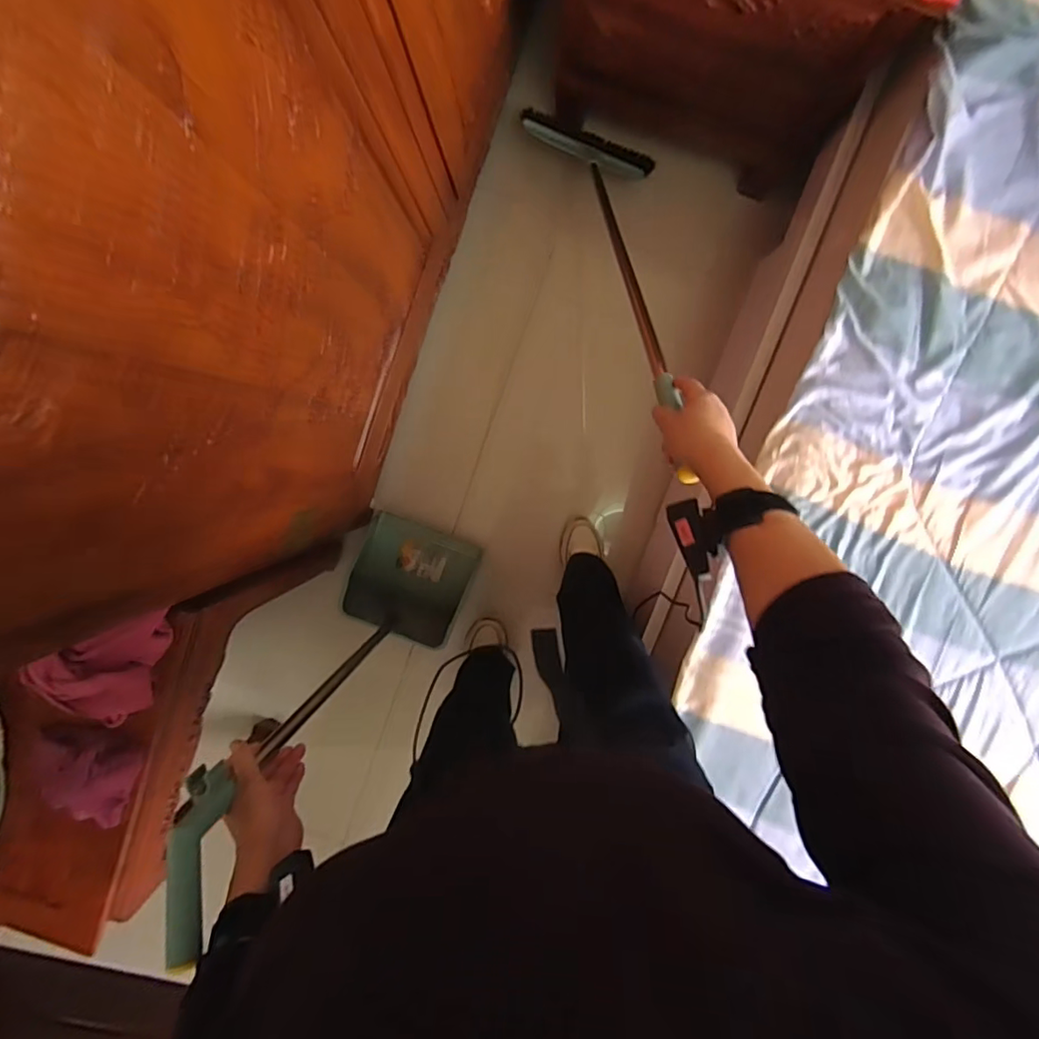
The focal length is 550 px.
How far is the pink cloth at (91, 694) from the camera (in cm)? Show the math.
Opposite edges: (155, 611), (103, 829)
Actual size: about 28.4 cm
Apparent size = sqrt((155 - 103)^2 + (829 - 611)^2) = 224 px
Depth = focal length * actual size / apparent size = 550 * 28.4 / 224 = 69.7 cm
